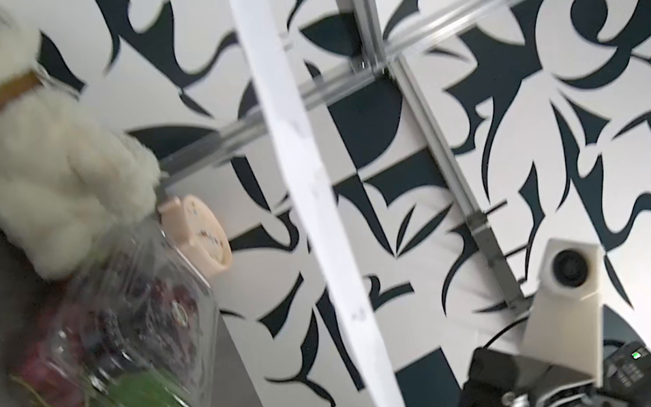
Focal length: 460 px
Query: camera to the point at <431, 242> distance pls
Use cm.
Result: I'd estimate 79.6 cm.
Query: The point at <536, 392> vs the point at <221, 63>: is the first one nearer the camera?
Result: Yep.
Query: The point at <200, 291> or the point at <181, 87>, farther from camera?
Result: The point at <181, 87> is the more distant one.
Query: what is distance between the point at <200, 291> and the point at <443, 117>
Use cm.
Result: About 51.4 cm, straight-line.
